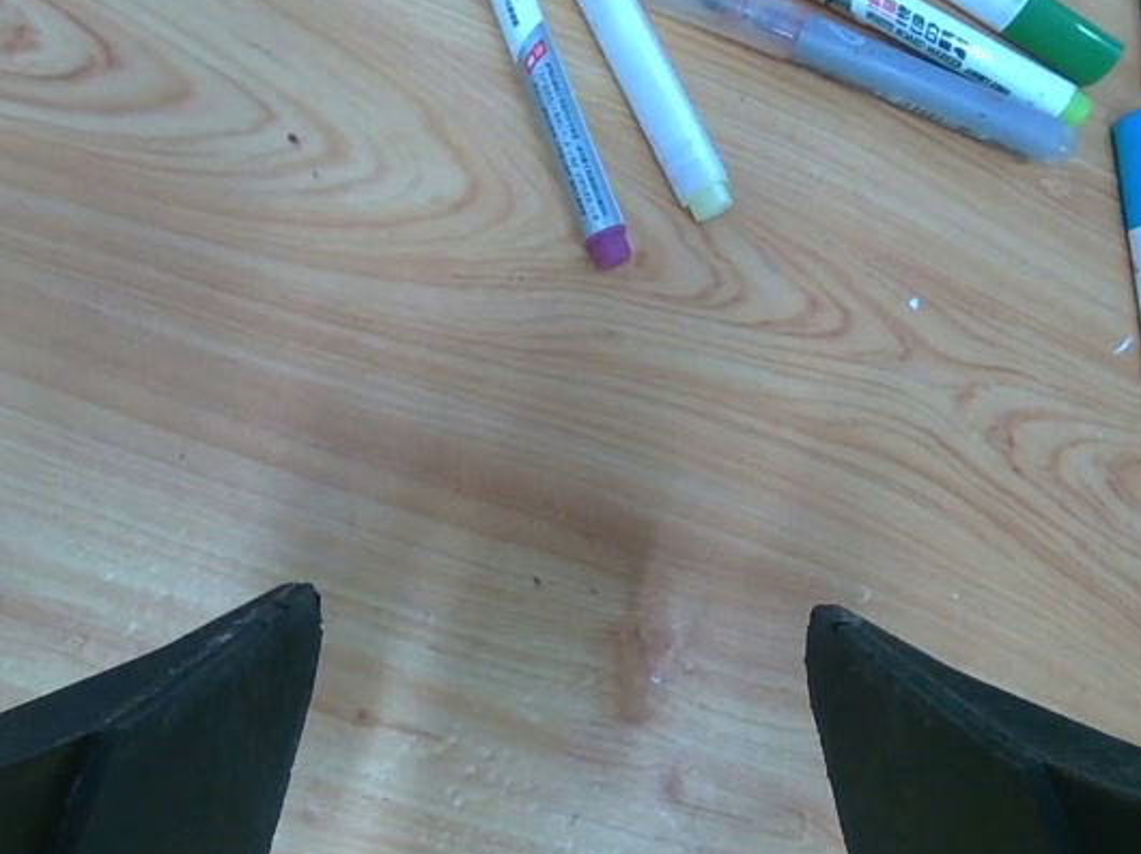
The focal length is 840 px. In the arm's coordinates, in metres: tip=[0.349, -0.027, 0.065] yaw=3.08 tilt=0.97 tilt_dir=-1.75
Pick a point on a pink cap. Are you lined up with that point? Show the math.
Pink cap: pixel (610, 248)
Spot straight below the gripper: (525, 608)
Offset right in the image ≈ 0.016 m
Offset up in the image ≈ 0.085 m
Image right, in the arm's axes = (cos(yaw), sin(yaw)) = (cos(3.08), sin(3.08)) = (-0.998, 0.062)
Image up, in the arm's axes = (-sin(yaw), cos(yaw)) = (-0.062, -0.998)
Move = offset right × image right + offset up × image up = 0.016 × (-0.998, 0.062) + 0.085 × (-0.062, -0.998) = (-0.021, -0.084) m
Goal = tip + move = (0.349, -0.027) + (-0.021, -0.084) = (0.328, -0.111) m
Length of the move = √((-0.021)² + (-0.084)²) = 0.087 m
Lined up (within 0.02 m)? 0.087 ≥ 0.02, so no
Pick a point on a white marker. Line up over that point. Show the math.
White marker: pixel (625, 33)
Spot straight below the gripper: (525, 608)
Offset right in the image ≈ 0.017 m
Offset up in the image ≈ 0.139 m
Image right, in the arm's axes = (cos(yaw), sin(yaw)) = (cos(3.08), sin(3.08)) = (-0.998, 0.062)
Image up, in the arm's axes = (-sin(yaw), cos(yaw)) = (-0.062, -0.998)
Move = offset right × image right + offset up × image up = 0.017 × (-0.998, 0.062) + 0.139 × (-0.062, -0.998) = (-0.026, -0.138) m
Goal = tip + move = (0.349, -0.027) + (-0.026, -0.138) = (0.323, -0.165) m
Length of the move = √((-0.026)² + (-0.138)²) = 0.140 m
Lined up already (within 0.02 m)? 0.140 ≥ 0.02, so no
